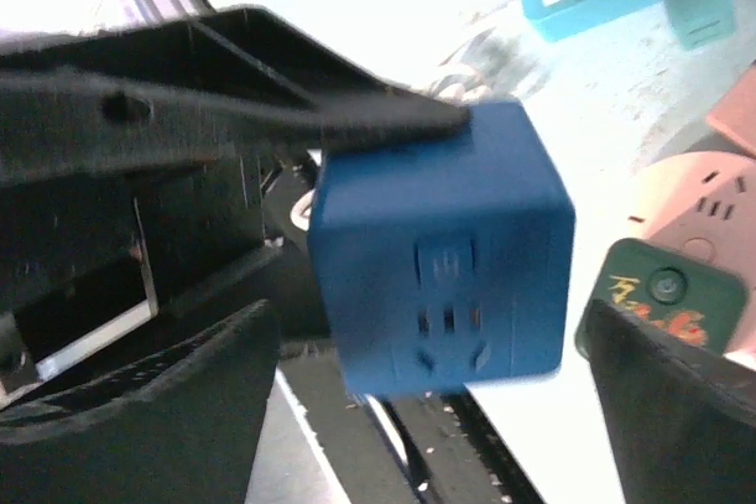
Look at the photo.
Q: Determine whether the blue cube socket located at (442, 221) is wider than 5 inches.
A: No.
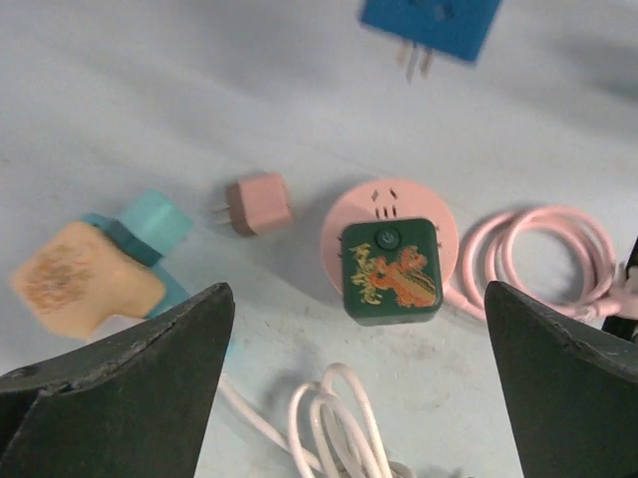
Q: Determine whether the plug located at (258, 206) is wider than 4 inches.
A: No.
